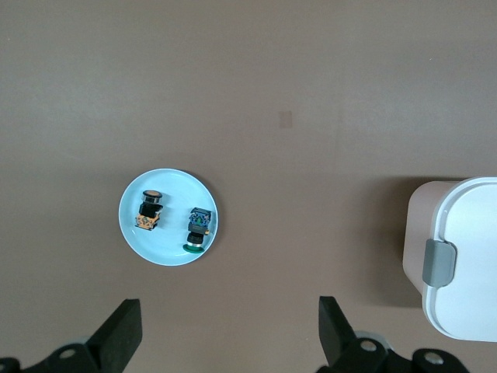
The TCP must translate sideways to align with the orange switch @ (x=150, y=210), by 6.8 inches left.
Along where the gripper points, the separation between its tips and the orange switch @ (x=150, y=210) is 14.9 inches.
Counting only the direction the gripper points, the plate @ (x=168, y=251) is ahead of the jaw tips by 16.1 inches.
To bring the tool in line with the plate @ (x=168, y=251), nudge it left.
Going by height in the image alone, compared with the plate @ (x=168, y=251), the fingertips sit lower.
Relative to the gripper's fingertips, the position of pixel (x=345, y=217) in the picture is higher.
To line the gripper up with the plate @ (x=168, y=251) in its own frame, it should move 5.9 inches left and 3.6 inches down.
